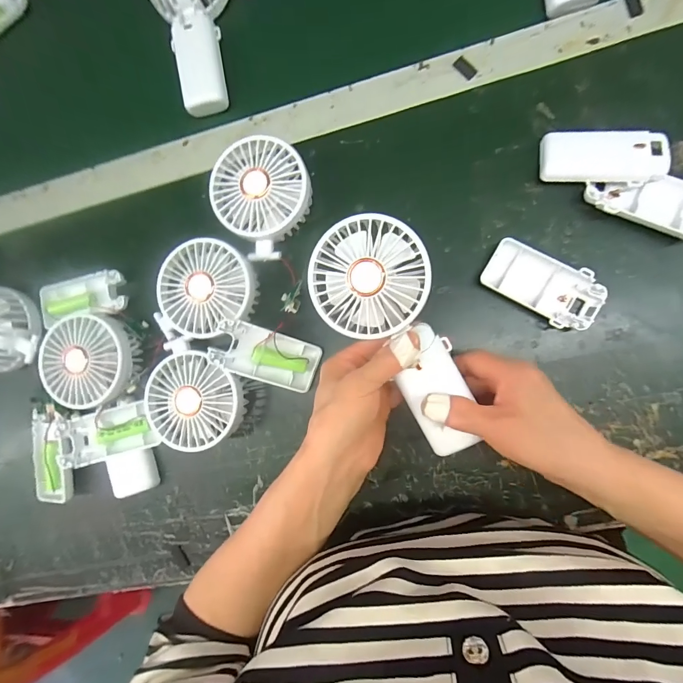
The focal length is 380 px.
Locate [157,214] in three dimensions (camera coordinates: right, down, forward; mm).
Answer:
(-193, -133, 395)

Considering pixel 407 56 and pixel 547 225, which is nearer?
pixel 547 225

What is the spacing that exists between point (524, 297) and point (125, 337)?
0.364 meters

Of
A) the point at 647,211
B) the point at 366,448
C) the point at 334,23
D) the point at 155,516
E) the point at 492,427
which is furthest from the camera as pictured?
the point at 334,23

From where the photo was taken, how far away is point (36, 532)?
1.311 ft

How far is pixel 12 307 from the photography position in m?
0.382

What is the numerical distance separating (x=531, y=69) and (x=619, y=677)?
0.424 metres

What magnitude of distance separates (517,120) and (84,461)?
50.5 cm

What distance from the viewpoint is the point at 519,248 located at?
1.049ft

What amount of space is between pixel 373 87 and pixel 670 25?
255mm

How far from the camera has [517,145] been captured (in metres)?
0.334

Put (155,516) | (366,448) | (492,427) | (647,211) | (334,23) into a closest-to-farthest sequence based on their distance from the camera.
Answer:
(492,427), (366,448), (647,211), (155,516), (334,23)

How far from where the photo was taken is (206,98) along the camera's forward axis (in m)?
0.387

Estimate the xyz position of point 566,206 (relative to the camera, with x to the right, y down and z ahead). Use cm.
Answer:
(19.6, -11.7, 32.8)

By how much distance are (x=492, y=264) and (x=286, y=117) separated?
0.797ft

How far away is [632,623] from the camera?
0.182 meters

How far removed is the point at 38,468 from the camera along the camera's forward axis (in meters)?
0.381

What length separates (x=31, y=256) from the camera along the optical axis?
0.407 meters

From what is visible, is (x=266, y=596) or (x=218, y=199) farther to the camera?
(x=218, y=199)

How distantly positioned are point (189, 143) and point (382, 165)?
0.201 m

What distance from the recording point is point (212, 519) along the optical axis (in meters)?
0.367

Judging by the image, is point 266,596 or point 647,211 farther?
point 647,211

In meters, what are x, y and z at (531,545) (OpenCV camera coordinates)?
(0.118, 0.127, 0.233)
